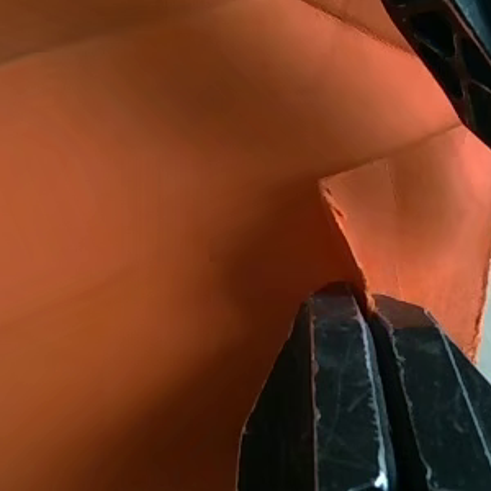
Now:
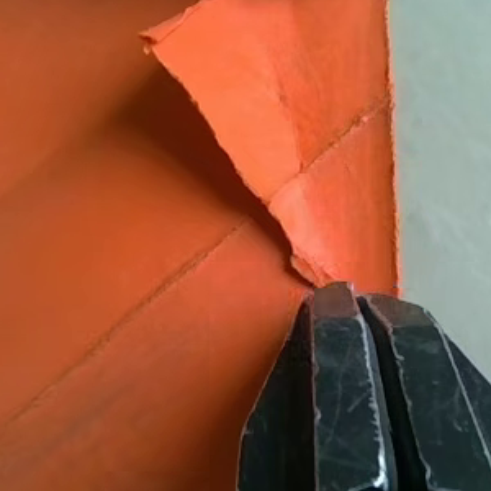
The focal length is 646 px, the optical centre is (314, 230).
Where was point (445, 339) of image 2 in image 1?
on the gripper
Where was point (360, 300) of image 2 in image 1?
on the gripper
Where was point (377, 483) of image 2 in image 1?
on the gripper
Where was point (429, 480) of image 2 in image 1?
on the gripper
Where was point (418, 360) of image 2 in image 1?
on the gripper
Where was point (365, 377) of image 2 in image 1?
on the gripper
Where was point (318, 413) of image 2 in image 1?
on the gripper
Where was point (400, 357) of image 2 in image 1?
on the gripper
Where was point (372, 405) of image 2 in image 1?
on the gripper
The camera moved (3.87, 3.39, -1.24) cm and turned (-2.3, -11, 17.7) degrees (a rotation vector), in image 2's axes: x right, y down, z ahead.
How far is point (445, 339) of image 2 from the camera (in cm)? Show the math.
In image 1: it moves with the camera, so can't triangulate
Depth by eye ≈ 7.9 cm
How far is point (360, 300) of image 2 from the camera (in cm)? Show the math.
In image 1: it moves with the camera, so can't triangulate
Depth by eye ≈ 9.5 cm
